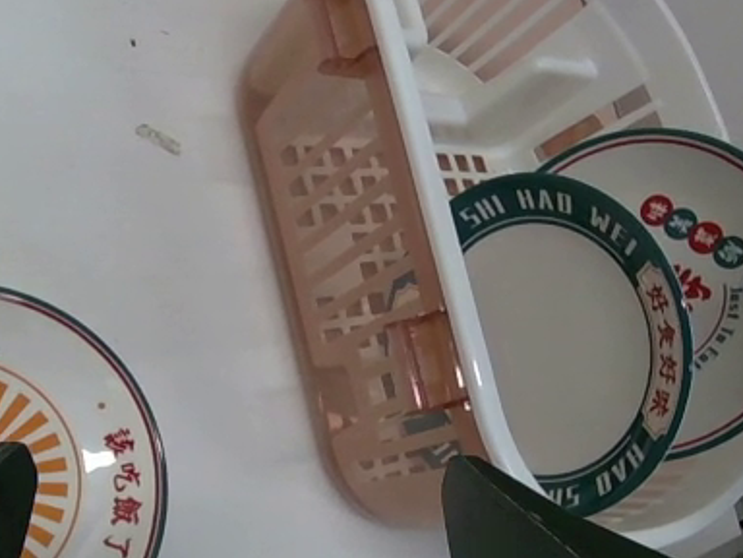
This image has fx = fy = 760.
Relative to my fingers, the character plate at column 701, row 276 is on my right.
Along the tool axis, the teal-rimmed plate at column 573, row 343 sits beyond the tool tip by 197 mm.
The rack at column 355, row 237 lies roughly 284 mm from the fingertips.
The approach-axis offset between the TCP and the character plate at column 701, row 276 is 237 mm.
